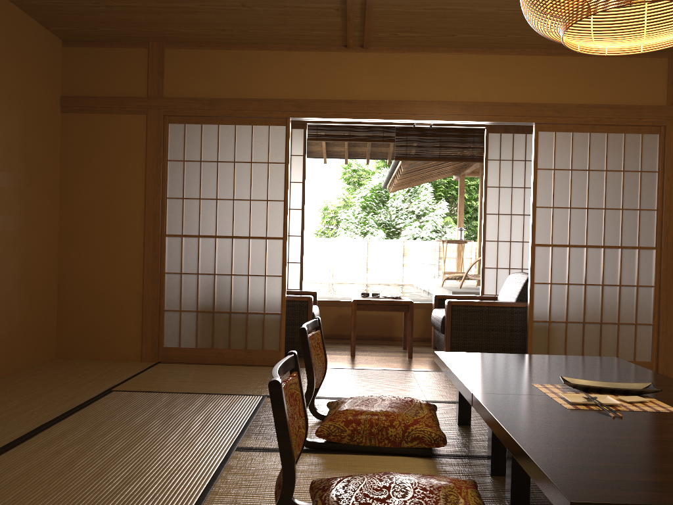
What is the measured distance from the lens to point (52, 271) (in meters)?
4.50

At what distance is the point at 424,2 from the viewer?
146 inches

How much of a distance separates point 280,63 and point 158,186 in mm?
1354

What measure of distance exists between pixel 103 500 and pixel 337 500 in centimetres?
87

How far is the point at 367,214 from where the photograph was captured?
1702 cm

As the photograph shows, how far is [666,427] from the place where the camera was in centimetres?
183

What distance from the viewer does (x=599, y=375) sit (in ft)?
8.75

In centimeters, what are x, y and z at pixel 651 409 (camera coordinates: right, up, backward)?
(110, -51, -204)

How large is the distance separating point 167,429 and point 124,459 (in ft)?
1.44

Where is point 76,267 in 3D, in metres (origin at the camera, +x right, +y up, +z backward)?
(-2.04, -0.03, -4.58)

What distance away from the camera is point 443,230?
18.0 metres

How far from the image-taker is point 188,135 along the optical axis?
8.35m

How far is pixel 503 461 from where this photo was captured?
92.2 inches

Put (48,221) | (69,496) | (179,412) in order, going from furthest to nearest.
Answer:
(48,221)
(179,412)
(69,496)

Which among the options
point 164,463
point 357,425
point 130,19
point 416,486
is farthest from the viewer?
point 130,19

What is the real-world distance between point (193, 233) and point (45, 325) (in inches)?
153

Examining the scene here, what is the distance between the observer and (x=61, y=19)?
163 inches

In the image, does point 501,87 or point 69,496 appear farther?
point 501,87

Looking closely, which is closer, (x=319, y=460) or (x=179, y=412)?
(x=319, y=460)

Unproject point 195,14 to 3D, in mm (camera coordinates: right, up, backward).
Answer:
(-968, 1711, -4000)

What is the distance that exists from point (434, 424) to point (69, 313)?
324cm

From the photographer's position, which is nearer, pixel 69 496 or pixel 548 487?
pixel 548 487

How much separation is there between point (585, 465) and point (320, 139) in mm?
5211
